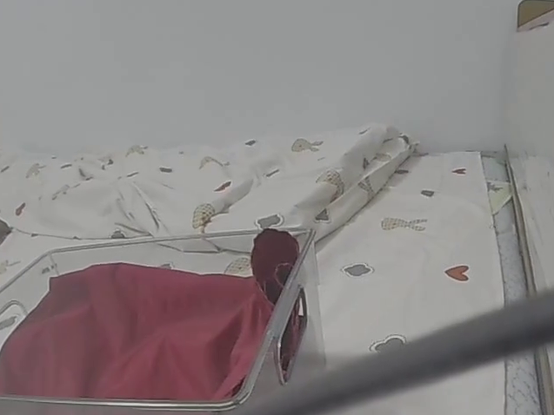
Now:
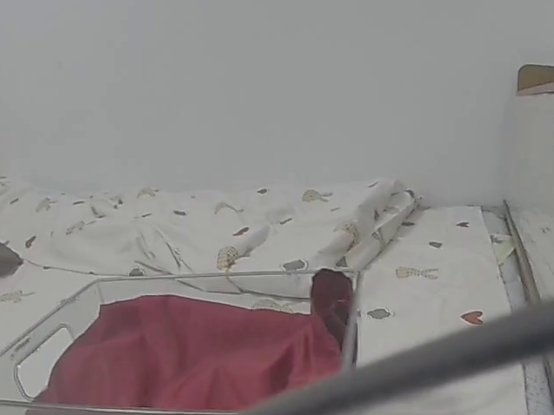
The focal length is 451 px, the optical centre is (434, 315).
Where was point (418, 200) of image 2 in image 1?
[414, 147]
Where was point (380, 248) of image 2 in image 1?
[367, 199]
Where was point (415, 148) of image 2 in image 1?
[409, 91]
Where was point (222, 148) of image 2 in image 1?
[209, 100]
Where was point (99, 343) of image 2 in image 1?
[47, 319]
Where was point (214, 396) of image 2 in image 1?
[159, 370]
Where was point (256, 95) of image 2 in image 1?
[241, 43]
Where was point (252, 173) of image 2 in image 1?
[241, 124]
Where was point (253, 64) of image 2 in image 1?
[236, 11]
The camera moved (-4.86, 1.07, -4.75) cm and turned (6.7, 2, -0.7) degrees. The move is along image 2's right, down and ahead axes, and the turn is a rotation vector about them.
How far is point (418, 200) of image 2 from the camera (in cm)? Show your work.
Match in image 1: (414, 147)
Lens distortion: too large to triangulate
Estimated depth ≈ 128.8 cm
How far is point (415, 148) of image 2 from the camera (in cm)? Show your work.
Match in image 1: (409, 91)
Lens distortion: too large to triangulate
Estimated depth ≈ 126.5 cm
